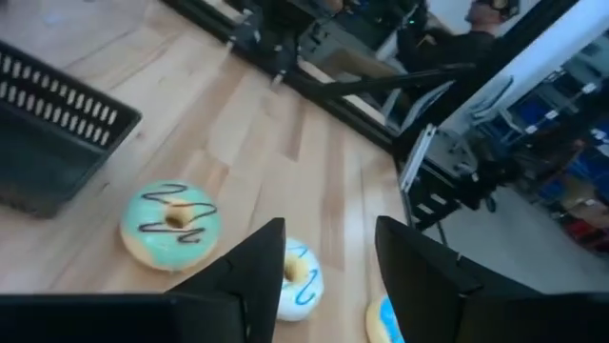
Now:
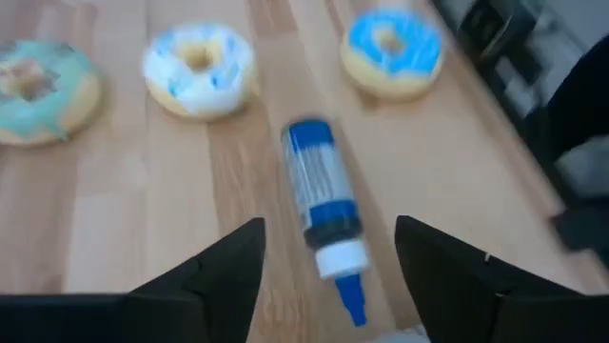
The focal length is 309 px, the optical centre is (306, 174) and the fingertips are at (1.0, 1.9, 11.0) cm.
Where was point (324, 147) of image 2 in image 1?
out of view
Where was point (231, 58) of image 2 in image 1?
[311, 285]
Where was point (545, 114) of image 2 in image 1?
out of view
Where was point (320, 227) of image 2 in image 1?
out of view
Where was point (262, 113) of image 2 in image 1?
[303, 332]
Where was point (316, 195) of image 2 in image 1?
out of view
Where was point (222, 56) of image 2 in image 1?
[306, 279]
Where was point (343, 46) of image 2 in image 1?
[373, 312]
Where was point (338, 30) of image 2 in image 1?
[368, 293]
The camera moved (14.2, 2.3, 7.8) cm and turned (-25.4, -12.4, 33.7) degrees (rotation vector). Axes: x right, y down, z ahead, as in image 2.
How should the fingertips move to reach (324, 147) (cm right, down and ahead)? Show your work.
Match in image 1: out of view, so can't triangulate
Estimated depth ≈ 18.7 cm
Right of the camera = (x − centre x) × depth / focal length = (324 − 306) × 18.7 / 309 = 1.1 cm
Down from the camera = (y − centre y) × depth / focal length = (147 − 174) × 18.7 / 309 = -1.6 cm
From the fingertips = (right, down, depth) − fingertips = (1.1, -1.6, 18.7) − (1.0, 1.9, 11.0) = (0.1, -3.5, 7.7) cm
Would the fingertips close on that exact spot? no
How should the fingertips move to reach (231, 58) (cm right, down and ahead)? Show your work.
Match in image 1: (311, 285)
Lens distortion: small
Without the rotation = (311, 285) rotated by (25.4, 12.4, -33.7) degrees = (396, 111)
Disparity in x = 396 − 231 = 165 px
Pixels from centre = 396 − 306 = 90 px
Depth = (focal length × move right − pixels from centre × move ahead) / disparity = (309 × 14.2 − 90 × 7.8) / 165 = (4387.8 − 702) / 165 = 3685.8 / 165 = 22.3 cm
Right of the camera = (x − centre x) × depth / focal length = (231 − 306) × 22.3 / 309 = -5.4 cm
Down from the camera = (y − centre y) × depth / focal length = (58 − 174) × 22.3 / 309 = -8.4 cm
From the fingertips = (right, down, depth) − fingertips = (-5.4, -8.4, 22.3) − (1.0, 1.9, 11.0) = (-6.4, -10.3, 11.3) cm
Would the fingertips close on that exact spot? no
